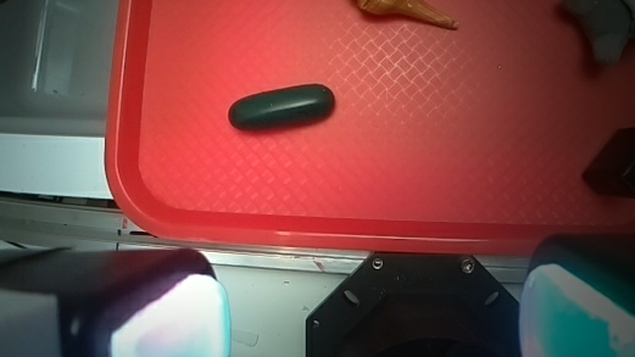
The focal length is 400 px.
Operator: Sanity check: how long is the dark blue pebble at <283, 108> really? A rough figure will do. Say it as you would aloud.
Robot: seven centimetres
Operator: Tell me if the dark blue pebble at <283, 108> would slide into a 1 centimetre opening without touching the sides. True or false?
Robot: false
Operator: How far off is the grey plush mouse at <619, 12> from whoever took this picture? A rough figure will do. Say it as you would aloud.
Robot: twenty-six centimetres
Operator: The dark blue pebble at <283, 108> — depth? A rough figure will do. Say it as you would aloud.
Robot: twenty-seven centimetres
